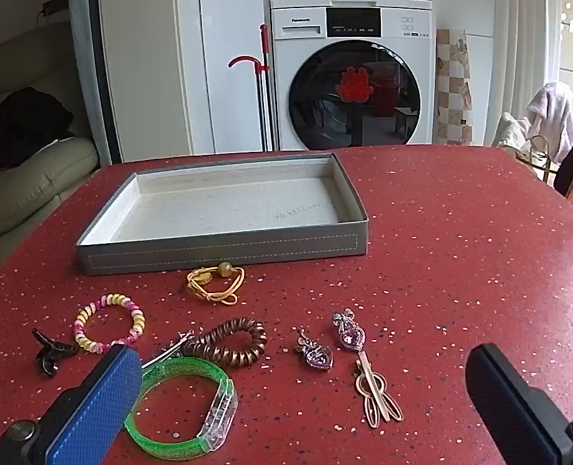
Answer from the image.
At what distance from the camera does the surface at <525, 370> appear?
22.0 cm
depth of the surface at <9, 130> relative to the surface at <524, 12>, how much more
22.6 cm
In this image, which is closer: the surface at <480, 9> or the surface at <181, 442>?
the surface at <181, 442>
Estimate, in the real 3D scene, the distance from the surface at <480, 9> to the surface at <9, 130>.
195.1 cm
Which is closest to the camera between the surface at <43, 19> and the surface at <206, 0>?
the surface at <206, 0>
